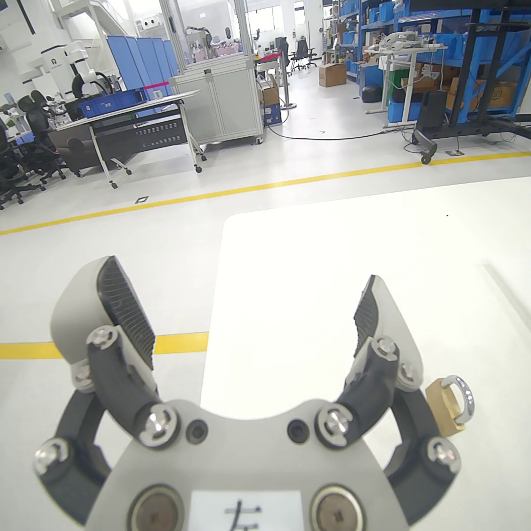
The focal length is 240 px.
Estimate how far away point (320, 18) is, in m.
5.601
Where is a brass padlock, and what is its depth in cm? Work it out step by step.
Location: (451, 419)
Endpoints: (442, 378), (462, 430)
Span in pixels = sqrt((462 - 442)^2 + (430 - 378)^2) = 56 px
True span ≈ 4.4 cm
Distance from the camera = focal length * true span / span in pixels = 240 * 4.4 / 56 = 18.9 cm
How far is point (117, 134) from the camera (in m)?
2.599
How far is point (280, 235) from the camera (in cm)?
45.2
